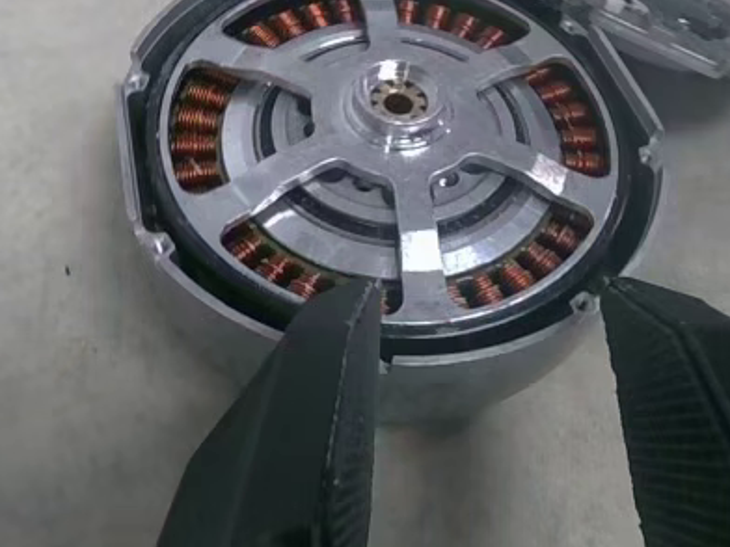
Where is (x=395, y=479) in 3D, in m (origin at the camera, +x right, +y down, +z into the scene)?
(0.004, 0.028, 0.102)

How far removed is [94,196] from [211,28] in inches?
1.42

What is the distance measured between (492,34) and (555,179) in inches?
1.22

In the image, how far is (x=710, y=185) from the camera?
13.3 centimetres

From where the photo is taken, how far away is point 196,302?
0.331 ft

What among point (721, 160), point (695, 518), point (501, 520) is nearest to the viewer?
point (695, 518)

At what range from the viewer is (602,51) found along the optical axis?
0.117 m

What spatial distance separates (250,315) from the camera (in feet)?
0.355

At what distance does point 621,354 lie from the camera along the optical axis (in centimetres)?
10.0

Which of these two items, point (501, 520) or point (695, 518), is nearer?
point (695, 518)

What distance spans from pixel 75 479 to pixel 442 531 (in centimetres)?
5.0

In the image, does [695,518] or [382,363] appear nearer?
[695,518]

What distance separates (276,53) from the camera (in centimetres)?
12.6

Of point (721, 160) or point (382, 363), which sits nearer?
point (382, 363)

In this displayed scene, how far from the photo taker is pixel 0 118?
13.1 cm

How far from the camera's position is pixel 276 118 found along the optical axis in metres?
0.123

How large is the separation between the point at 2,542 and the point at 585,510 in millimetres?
77

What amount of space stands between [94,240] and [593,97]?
88mm

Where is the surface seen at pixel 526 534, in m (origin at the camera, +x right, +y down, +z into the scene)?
(0.022, 0.036, 0.100)

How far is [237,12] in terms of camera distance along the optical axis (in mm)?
131

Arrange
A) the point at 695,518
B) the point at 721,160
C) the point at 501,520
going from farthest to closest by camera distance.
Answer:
the point at 721,160 → the point at 501,520 → the point at 695,518

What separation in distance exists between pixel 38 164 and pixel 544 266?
3.36 inches

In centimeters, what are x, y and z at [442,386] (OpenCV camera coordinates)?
(1.1, 1.6, 10.4)
